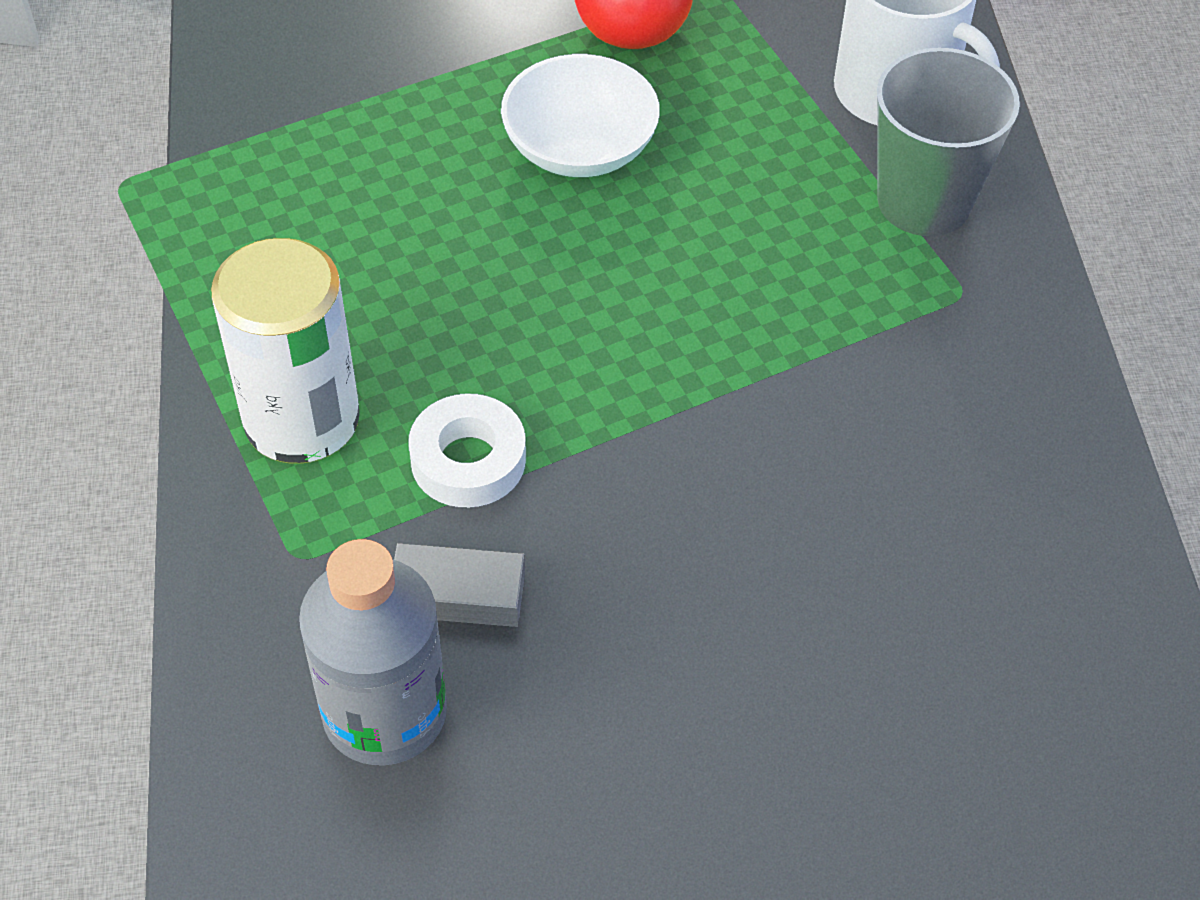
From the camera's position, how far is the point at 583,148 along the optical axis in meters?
1.178

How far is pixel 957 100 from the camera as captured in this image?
1.132 m

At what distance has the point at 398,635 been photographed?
852mm

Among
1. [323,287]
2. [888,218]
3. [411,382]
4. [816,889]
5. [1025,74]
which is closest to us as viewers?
[816,889]

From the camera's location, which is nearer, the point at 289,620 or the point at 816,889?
the point at 816,889

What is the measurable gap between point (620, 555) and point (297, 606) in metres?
0.176

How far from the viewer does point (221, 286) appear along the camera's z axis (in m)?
0.952

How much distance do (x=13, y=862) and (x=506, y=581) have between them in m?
0.978

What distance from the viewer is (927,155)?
1.074 m

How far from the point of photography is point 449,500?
40.07 inches

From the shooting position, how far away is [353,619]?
0.843m

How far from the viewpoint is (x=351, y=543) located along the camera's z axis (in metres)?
0.844

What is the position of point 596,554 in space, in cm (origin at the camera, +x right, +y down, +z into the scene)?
(-0.2, 5.7, 100.4)

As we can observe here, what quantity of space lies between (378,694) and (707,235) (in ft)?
1.332

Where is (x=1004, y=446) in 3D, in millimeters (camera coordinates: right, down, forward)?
(231, -2, 1051)

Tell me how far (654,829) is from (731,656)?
0.106 meters

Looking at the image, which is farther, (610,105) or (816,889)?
(610,105)
